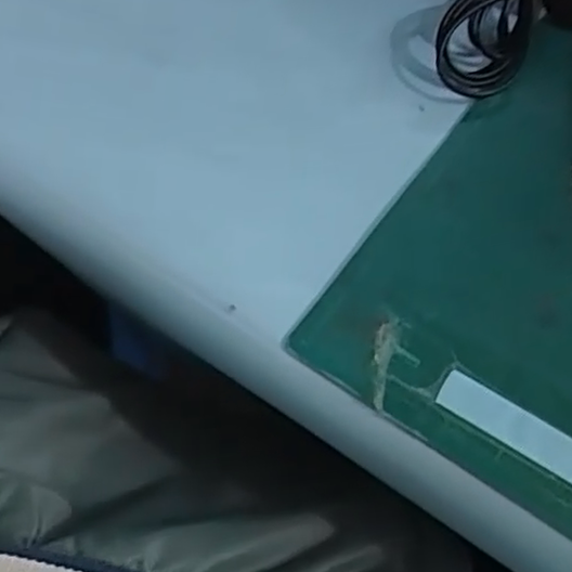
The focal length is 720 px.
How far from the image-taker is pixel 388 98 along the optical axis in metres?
0.43

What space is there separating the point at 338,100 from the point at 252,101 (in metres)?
0.05

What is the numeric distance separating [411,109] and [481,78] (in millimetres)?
47

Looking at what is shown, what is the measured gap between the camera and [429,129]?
41.1 centimetres

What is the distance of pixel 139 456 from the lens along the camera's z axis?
0.47 meters

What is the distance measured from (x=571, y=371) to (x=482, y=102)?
0.16 metres

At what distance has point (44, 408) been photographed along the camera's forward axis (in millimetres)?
447

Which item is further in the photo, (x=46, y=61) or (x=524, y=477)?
(x=46, y=61)

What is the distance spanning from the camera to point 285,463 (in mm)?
460

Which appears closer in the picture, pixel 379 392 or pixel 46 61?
pixel 379 392

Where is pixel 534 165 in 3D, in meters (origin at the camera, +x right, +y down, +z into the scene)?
(0.132, -0.064, 0.394)

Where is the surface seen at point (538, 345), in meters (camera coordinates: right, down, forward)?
(0.117, 0.028, 0.343)

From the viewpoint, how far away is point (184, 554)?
0.37 metres

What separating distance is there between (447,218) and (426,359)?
3.26 inches

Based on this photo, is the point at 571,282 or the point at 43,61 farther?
the point at 43,61

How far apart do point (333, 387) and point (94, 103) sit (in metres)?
0.21

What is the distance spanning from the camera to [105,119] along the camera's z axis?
1.317 ft

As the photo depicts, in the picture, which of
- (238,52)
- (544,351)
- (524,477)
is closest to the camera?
(524,477)

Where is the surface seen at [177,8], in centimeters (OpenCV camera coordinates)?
(-6.6, -16.8, 43.9)

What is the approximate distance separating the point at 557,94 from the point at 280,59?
0.16 metres

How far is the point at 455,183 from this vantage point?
1.278ft

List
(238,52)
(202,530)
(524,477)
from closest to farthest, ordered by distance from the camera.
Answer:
(524,477), (202,530), (238,52)

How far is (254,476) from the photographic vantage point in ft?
1.48
